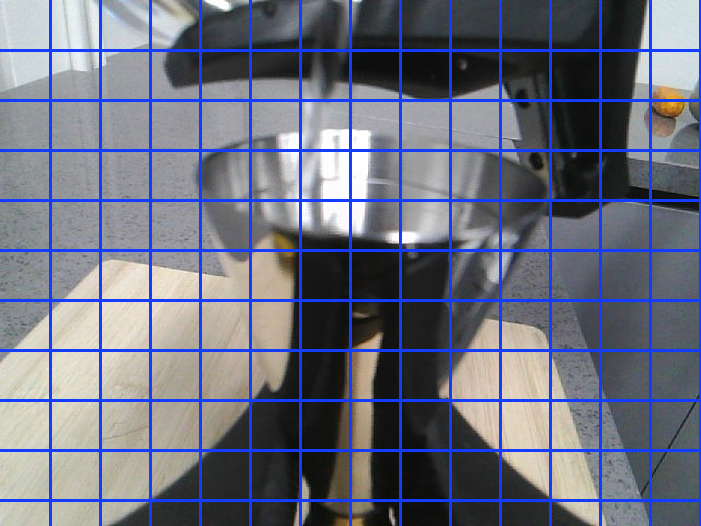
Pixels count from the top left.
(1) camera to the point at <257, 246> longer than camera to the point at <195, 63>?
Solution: Nope
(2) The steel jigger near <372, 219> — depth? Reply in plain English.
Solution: Relative to the camera, the steel jigger near <372, 219> sits at a depth of 0.123 m.
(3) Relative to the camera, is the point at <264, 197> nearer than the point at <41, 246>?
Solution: Yep
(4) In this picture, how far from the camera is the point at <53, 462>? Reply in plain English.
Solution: In this image, the depth of the point at <53, 462> is roughly 0.219 m.
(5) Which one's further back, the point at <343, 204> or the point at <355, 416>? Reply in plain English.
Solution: Out of the point at <343, 204> and the point at <355, 416>, the one further from the camera is the point at <343, 204>.
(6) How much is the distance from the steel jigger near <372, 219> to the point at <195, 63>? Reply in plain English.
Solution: The real-world distance between the steel jigger near <372, 219> and the point at <195, 63> is approximately 0.053 m.
